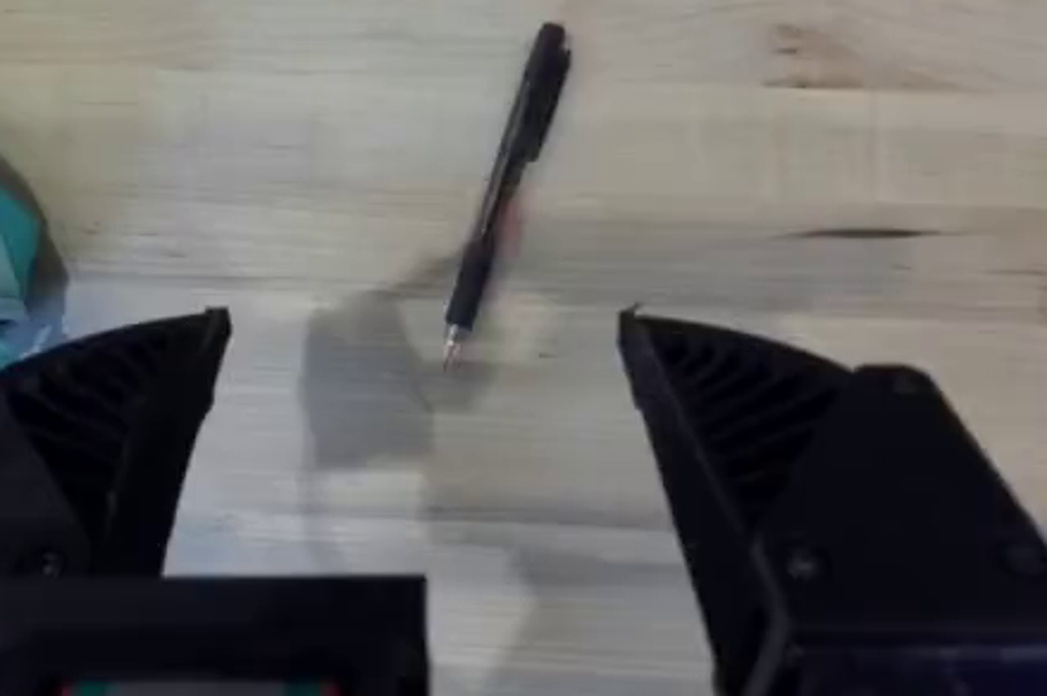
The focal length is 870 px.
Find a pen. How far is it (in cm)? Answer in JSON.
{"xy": [502, 184], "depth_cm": 35.2}
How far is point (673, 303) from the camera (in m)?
0.36
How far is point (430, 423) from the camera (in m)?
0.36
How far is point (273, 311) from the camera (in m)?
0.36
